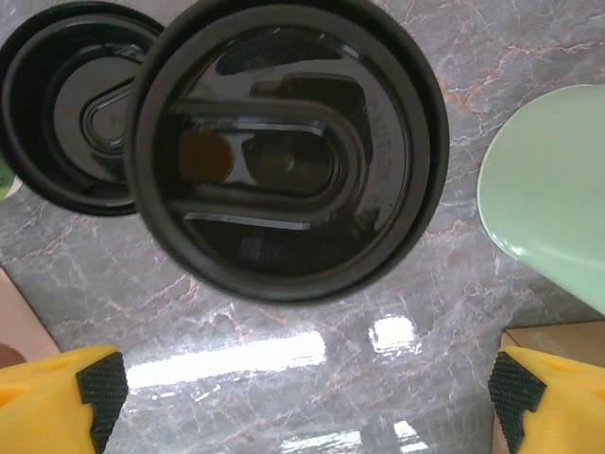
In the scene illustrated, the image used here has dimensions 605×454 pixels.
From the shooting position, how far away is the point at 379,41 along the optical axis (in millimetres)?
88

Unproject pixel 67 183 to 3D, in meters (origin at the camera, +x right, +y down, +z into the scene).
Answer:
(-0.107, -0.018, 0.164)

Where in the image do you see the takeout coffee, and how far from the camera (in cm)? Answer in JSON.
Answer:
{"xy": [284, 151], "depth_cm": 9.0}

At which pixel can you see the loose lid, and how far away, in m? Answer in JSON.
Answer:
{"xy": [76, 104], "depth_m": 0.169}

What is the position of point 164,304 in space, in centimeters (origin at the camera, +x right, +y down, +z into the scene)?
(-9.0, 5.1, 23.4)

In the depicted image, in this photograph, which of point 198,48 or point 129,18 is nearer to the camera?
point 198,48

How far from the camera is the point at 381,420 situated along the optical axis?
0.262 m

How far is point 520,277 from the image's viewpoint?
0.232m

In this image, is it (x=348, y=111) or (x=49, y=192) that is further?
(x=49, y=192)

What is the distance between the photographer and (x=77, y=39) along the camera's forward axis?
0.520ft

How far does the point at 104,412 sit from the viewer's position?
86mm

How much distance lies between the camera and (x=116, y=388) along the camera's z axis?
0.090 meters

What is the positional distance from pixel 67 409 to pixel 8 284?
20.6cm

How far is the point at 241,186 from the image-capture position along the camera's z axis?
3.65 inches

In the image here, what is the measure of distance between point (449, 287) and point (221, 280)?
0.179m

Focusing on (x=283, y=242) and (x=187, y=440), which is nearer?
(x=283, y=242)

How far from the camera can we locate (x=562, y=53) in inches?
7.73

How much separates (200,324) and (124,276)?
5.6 cm
